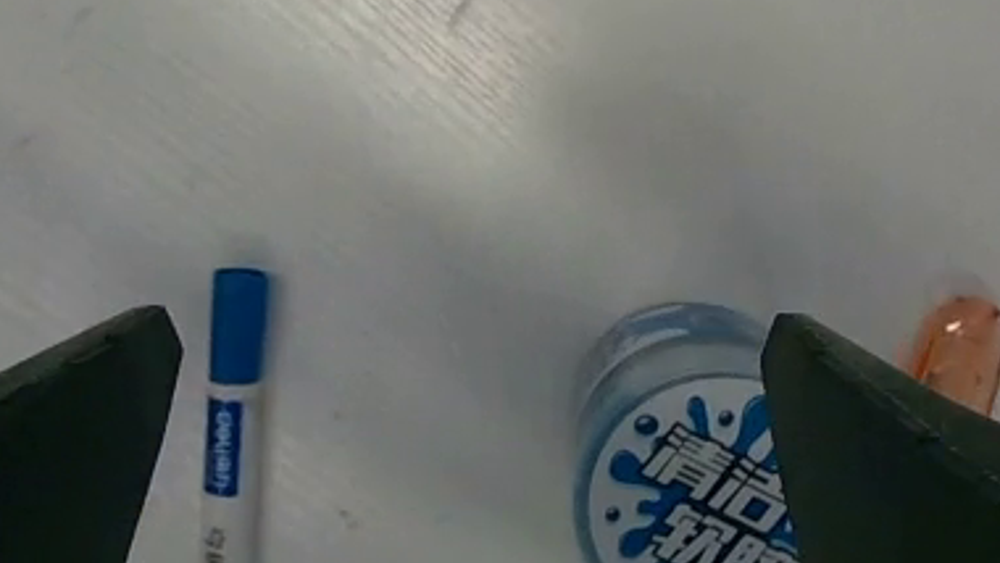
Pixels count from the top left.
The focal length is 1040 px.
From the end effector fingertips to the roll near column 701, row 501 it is 9.9 cm.
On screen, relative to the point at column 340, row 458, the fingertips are higher.
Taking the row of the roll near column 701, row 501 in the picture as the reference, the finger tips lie above it.
